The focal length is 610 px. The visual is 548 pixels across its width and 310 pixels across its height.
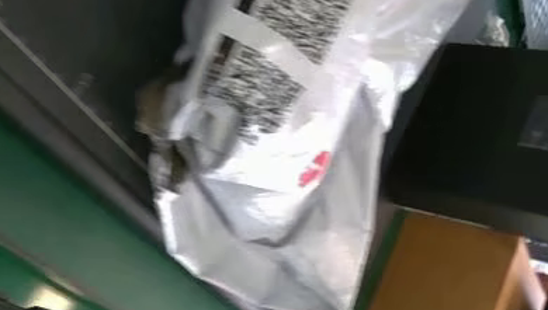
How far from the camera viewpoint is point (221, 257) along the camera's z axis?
1.016 feet

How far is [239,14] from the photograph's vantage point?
0.732ft

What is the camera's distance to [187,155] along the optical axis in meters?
0.259

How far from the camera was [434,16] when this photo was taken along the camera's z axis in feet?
1.142

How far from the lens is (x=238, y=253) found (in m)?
0.315

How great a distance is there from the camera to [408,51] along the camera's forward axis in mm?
334

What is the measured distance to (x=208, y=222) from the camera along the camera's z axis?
29.9 centimetres

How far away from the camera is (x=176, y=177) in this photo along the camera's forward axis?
265 millimetres
